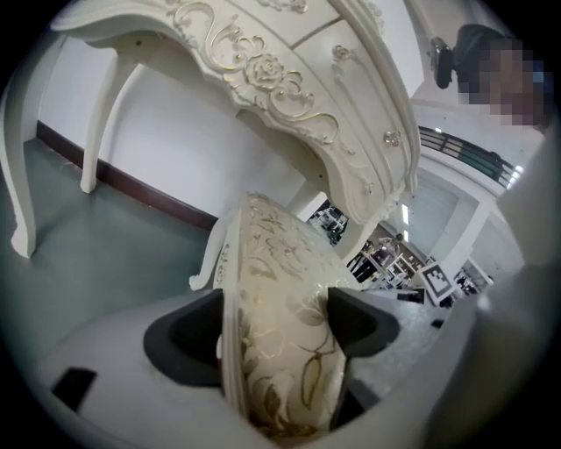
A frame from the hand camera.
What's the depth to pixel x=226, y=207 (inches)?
Approximately 24.6 in.
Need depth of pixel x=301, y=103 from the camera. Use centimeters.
It's about 12.1 cm away.
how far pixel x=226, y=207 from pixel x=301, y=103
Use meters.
Around 0.584 m.
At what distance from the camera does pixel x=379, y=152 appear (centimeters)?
Somewhere near 18.6 cm.
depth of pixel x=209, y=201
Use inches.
I'd say 22.9 in.
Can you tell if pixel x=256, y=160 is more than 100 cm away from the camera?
No.
